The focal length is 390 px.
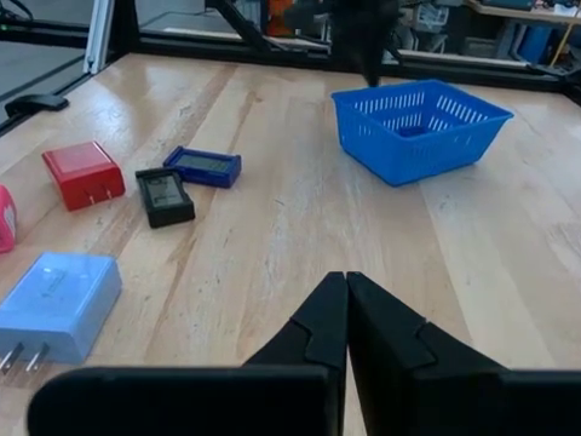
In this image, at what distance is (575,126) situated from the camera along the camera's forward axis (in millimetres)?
513

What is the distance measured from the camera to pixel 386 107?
0.434 m

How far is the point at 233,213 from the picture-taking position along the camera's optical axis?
31.9cm

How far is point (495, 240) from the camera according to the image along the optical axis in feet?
1.018

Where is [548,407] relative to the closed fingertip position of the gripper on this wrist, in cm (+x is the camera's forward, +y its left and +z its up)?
(-7.4, -0.8, 0.2)

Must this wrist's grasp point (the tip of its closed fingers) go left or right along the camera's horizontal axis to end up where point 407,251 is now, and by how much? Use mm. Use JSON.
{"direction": "right", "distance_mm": 73}

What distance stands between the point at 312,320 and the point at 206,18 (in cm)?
383.1

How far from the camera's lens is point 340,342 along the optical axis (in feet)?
0.216

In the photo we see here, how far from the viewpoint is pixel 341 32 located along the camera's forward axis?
40.6cm

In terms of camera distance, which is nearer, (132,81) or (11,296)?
(11,296)

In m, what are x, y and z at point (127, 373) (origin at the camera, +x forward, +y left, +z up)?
(0.036, 0.015, -0.014)

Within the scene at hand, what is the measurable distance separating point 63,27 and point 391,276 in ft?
2.263

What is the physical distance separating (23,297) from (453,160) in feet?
1.192

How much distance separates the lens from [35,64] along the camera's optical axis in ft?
9.275

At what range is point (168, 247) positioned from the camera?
284mm

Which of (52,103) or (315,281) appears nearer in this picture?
(315,281)

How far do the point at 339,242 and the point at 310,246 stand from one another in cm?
2.3

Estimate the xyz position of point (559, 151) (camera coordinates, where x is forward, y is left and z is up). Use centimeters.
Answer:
(44.9, -31.8, 7.8)

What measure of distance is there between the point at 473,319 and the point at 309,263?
4.48 inches

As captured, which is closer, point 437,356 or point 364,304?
point 437,356

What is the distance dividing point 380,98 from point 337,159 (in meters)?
0.089

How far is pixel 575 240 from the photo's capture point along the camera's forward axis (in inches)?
12.43

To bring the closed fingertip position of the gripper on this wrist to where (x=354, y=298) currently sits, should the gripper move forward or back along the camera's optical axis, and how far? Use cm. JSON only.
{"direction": "back", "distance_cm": 2.3}

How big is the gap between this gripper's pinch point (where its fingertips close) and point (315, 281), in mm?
158

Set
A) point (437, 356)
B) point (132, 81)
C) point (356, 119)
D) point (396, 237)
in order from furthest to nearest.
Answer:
point (132, 81) → point (356, 119) → point (396, 237) → point (437, 356)

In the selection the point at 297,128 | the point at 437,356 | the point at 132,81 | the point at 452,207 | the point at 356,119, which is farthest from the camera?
the point at 132,81

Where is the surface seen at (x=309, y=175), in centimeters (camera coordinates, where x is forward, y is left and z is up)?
(37.5, -1.8, 4.1)
